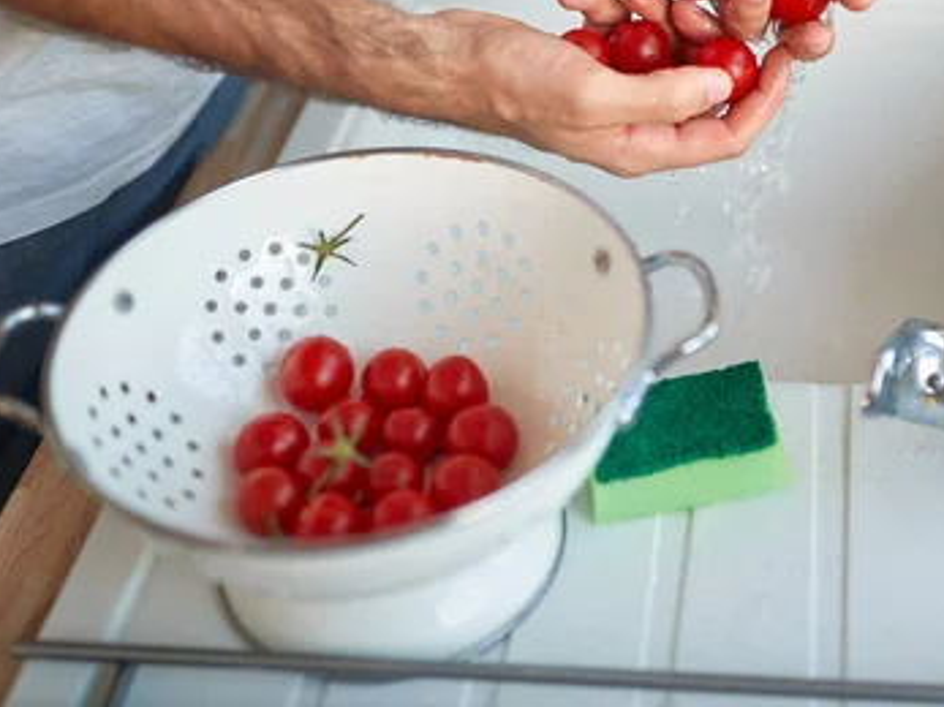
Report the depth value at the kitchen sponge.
Roughly 0.985 m.
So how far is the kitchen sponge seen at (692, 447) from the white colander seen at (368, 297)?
Roughly 0.154 m.
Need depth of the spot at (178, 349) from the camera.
Roughly 0.976 m.
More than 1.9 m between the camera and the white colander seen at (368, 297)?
Nope.
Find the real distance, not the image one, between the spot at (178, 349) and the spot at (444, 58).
Roughly 0.158 m.
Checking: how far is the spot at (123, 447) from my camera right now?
Roughly 0.931 m.
